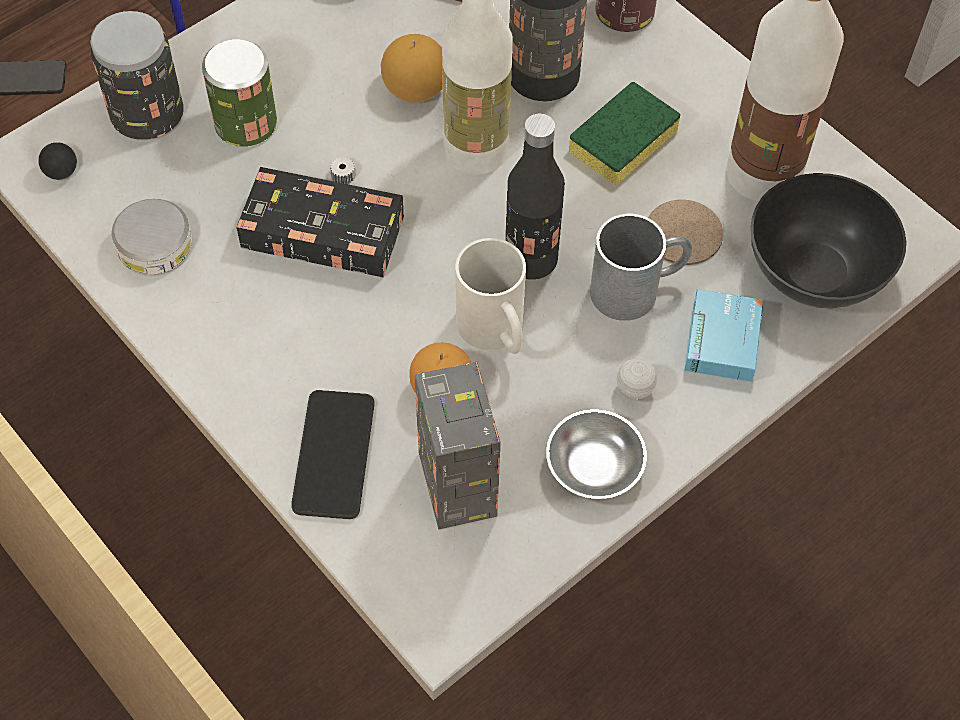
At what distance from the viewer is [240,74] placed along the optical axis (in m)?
1.736

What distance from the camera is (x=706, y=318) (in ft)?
5.496

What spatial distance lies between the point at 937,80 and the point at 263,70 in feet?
5.412

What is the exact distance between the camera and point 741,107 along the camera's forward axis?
171.1 centimetres

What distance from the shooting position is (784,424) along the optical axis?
2560mm

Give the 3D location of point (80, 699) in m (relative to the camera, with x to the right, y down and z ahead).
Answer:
(-0.594, 0.505, 2.309)

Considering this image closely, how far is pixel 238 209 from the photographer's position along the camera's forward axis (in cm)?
177.6

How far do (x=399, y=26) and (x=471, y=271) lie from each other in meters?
0.418

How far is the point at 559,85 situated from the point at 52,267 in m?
1.216

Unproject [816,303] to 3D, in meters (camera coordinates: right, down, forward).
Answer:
(0.359, -0.060, 1.656)

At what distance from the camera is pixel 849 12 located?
9.946 feet

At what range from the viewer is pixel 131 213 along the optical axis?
1728 mm

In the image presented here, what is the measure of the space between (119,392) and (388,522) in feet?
3.704

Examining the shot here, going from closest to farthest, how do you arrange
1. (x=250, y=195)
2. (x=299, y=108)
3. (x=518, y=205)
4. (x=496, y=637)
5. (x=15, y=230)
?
1. (x=496, y=637)
2. (x=518, y=205)
3. (x=250, y=195)
4. (x=299, y=108)
5. (x=15, y=230)

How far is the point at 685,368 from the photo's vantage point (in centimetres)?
166.6

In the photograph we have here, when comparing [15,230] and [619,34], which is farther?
[15,230]

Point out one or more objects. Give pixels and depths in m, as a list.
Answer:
- coaster [689,226]: 1.764 m

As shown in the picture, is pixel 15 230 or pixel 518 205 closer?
pixel 518 205
